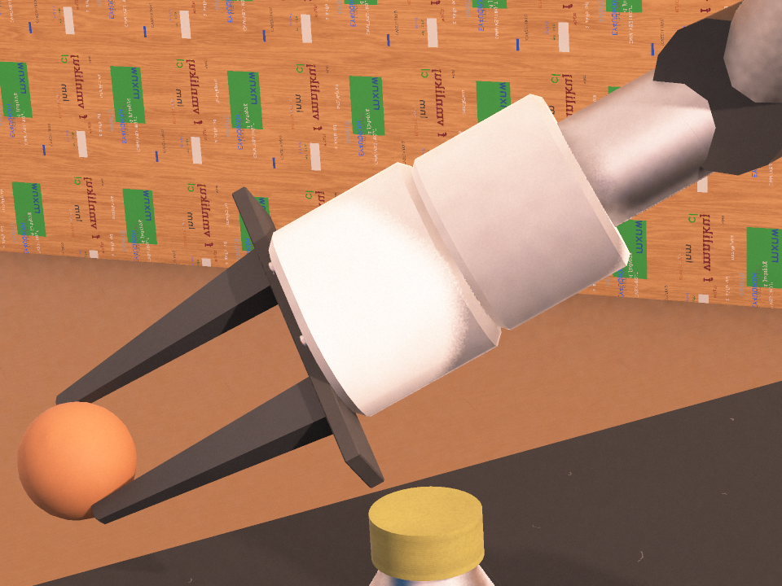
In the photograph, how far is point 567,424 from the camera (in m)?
2.994

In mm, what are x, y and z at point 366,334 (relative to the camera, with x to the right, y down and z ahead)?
(-8, 14, 783)

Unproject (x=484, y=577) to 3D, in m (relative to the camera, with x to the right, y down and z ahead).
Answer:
(0.025, 0.076, 0.610)

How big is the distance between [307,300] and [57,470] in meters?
0.108

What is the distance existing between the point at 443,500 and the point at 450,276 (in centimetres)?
18.0

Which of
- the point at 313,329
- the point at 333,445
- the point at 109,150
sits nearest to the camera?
the point at 313,329

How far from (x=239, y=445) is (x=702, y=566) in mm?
214

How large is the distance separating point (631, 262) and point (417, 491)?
2.809 metres

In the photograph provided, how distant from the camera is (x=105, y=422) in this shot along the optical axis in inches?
32.28

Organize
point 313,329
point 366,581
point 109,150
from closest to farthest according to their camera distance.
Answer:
1. point 313,329
2. point 366,581
3. point 109,150

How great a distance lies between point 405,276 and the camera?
2.568 feet

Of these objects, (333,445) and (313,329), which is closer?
(313,329)

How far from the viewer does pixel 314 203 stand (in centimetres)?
355.7

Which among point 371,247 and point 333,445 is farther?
point 333,445

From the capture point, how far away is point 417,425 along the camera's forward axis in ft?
9.904

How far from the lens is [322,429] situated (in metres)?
0.799

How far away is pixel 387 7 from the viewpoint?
3401 millimetres

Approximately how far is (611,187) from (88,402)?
20.9 cm

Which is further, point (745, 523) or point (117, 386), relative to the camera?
point (745, 523)

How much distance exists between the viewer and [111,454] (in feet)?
2.673

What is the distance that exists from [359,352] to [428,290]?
0.032 meters

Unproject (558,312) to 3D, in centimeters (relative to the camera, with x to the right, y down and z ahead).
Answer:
(24.6, 2.8, 338.2)

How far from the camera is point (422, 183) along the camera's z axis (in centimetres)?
78.9
